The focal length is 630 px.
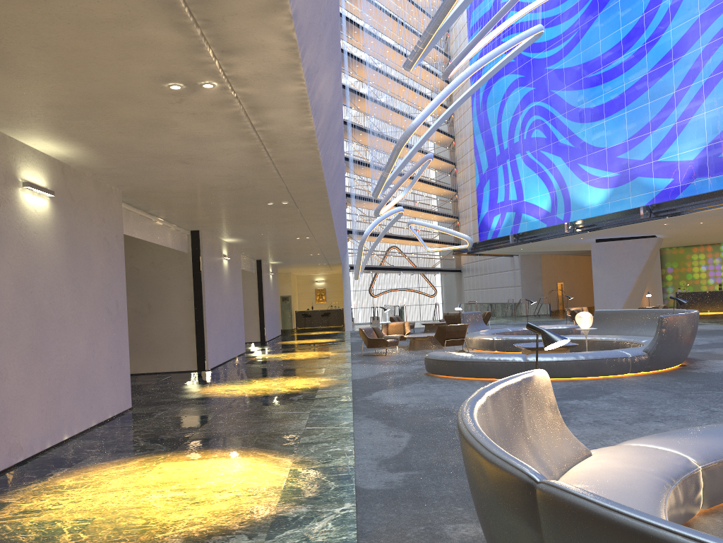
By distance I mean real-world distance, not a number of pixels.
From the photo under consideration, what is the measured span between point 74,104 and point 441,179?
53.6 m

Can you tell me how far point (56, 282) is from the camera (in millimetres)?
7533

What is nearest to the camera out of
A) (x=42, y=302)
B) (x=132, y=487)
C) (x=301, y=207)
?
(x=132, y=487)

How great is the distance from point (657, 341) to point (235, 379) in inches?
321

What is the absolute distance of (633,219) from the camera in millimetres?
25914

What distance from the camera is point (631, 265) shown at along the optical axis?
3225 cm

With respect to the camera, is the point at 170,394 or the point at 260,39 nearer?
the point at 260,39

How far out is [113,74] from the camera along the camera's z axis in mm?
5105

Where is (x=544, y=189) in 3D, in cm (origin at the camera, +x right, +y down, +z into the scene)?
(1004, -568, 3430)

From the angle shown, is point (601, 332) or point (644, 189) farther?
point (644, 189)

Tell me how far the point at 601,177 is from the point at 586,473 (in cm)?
2894

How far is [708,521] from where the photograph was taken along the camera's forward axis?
12.9 feet

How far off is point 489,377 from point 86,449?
258 inches

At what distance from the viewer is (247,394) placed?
1075 cm

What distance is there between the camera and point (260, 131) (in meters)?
7.02

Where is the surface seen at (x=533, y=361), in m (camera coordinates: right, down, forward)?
(2.89, 1.15, 10.51)

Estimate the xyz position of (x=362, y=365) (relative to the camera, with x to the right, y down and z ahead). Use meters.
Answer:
(0.02, 1.68, 14.44)

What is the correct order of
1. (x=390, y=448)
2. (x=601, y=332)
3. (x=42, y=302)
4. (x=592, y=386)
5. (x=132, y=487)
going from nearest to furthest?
(x=132, y=487)
(x=390, y=448)
(x=42, y=302)
(x=592, y=386)
(x=601, y=332)

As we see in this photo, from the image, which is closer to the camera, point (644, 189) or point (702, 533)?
point (702, 533)

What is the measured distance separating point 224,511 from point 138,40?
349 cm

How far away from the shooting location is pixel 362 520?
428 cm

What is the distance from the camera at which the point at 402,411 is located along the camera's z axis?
8.37m

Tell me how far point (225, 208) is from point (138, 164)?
402 cm
